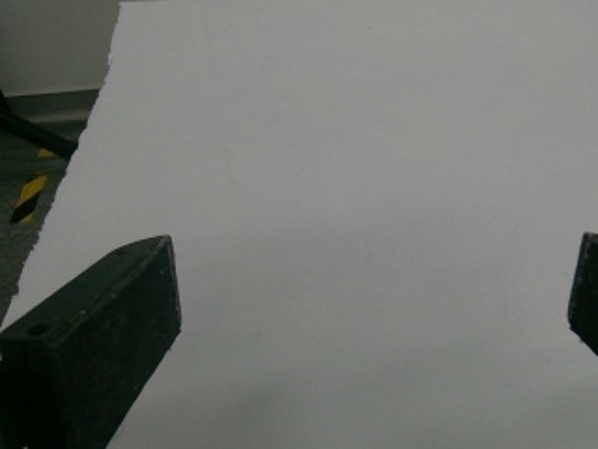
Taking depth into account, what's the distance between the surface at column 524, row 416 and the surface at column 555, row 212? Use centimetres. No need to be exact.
about 11 cm

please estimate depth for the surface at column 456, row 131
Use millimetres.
about 237 mm

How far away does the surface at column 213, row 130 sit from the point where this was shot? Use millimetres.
about 243 mm

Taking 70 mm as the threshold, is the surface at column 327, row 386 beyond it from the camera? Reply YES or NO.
YES

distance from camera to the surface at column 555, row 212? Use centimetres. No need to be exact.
about 19 cm

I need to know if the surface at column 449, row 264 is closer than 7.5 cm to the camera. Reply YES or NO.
NO

